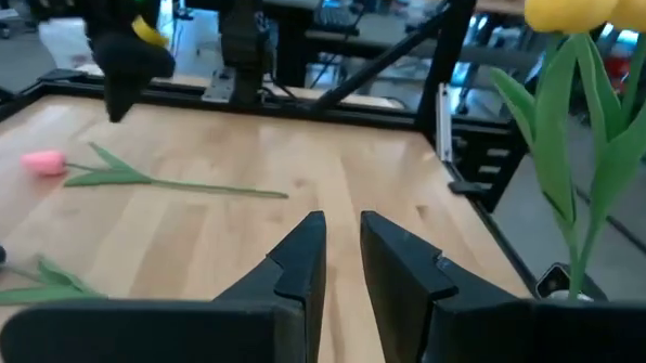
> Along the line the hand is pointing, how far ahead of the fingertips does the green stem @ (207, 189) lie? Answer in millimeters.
Ignoring sideways offset, the green stem @ (207, 189) is ahead of the fingertips along the tool axis by 350 mm.
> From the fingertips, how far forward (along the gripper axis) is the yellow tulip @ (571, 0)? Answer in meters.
The along-axis distance from the fingertips to the yellow tulip @ (571, 0) works out to 0.064 m.
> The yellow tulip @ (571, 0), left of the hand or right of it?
Aligning the TCP with the yellow tulip @ (571, 0) requires a shift to the right.
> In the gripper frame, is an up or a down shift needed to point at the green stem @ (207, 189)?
To aim directly at the green stem @ (207, 189), the end effector must shift, in its own frame, down.
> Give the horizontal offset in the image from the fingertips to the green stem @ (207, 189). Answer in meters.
Measured sideways from the fingers, the position of the green stem @ (207, 189) is 0.154 m to the left.
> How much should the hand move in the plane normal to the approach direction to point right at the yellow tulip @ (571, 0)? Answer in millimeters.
The in-plane displacement from the gripper axis to the yellow tulip @ (571, 0) amounts to 98 mm to the right and 73 mm up.
